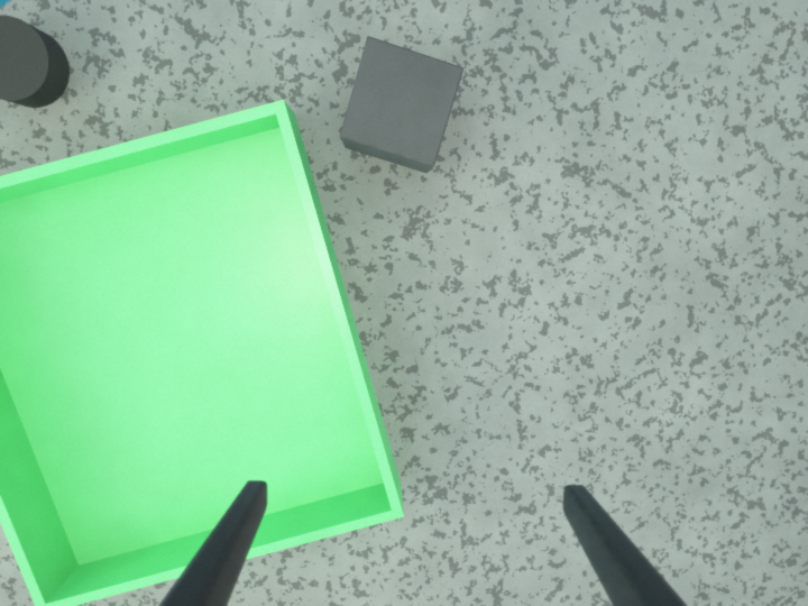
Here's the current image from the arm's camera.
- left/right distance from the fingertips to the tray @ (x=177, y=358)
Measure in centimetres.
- Roughly 13.9 centimetres to the left.
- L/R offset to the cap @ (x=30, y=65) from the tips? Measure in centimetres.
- Roughly 20.0 centimetres to the left.
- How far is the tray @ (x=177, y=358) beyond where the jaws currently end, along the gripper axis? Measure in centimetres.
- About 24.6 centimetres.
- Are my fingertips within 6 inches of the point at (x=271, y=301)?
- No.
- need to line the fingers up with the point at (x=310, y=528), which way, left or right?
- Left!
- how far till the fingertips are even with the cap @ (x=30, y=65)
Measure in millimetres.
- 227 millimetres.
